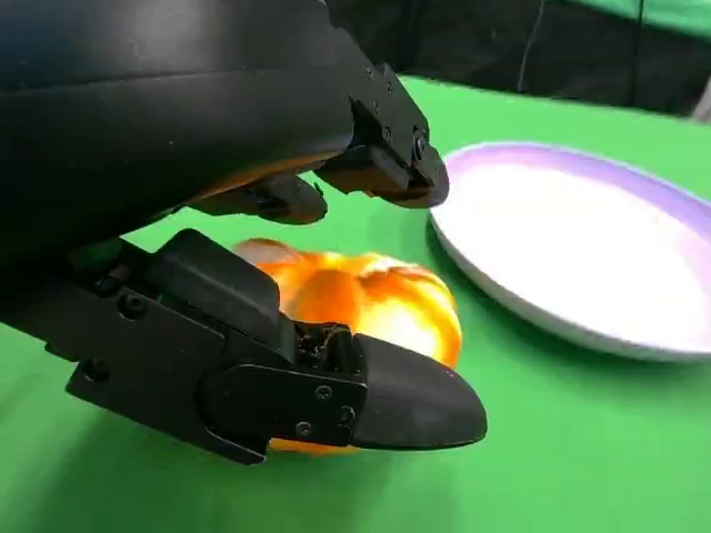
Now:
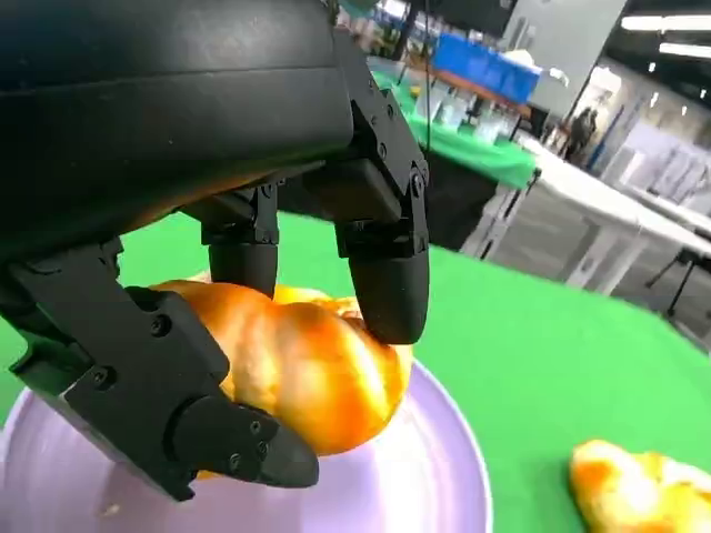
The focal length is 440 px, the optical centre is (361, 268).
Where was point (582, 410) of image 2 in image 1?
out of view
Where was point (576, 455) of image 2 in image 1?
out of view
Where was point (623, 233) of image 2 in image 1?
out of view
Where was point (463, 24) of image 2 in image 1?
out of view
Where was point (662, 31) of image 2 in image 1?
out of view
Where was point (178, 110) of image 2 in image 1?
on the gripper
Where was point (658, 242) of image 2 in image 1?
out of view
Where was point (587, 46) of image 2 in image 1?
out of view
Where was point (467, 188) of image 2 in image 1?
[691, 59]
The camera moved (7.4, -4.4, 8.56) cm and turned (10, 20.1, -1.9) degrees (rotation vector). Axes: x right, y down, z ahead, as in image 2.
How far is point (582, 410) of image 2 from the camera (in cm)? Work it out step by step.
Match in image 1: out of view, so can't triangulate
Depth by eye: about 32.5 cm
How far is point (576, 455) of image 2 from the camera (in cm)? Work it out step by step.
Match in image 1: out of view, so can't triangulate
Depth by eye: about 25.0 cm
